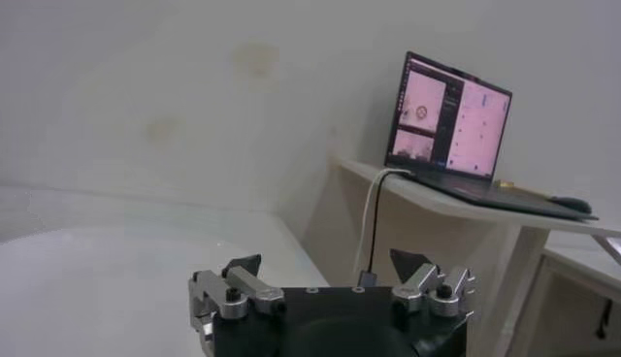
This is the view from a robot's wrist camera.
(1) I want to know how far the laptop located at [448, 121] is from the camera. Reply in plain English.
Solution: The range from the camera to the laptop located at [448, 121] is 80.6 centimetres.
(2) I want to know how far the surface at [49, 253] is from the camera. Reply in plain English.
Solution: The range from the camera to the surface at [49, 253] is 35.7 centimetres.
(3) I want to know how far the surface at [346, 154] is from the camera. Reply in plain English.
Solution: The range from the camera to the surface at [346, 154] is 81.1 centimetres.
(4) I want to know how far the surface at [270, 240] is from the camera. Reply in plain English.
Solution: The range from the camera to the surface at [270, 240] is 59.9 centimetres.
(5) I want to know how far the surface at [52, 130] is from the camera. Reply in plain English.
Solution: The range from the camera to the surface at [52, 130] is 57.7 centimetres.
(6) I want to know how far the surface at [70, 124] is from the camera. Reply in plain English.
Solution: The range from the camera to the surface at [70, 124] is 58.5 centimetres.
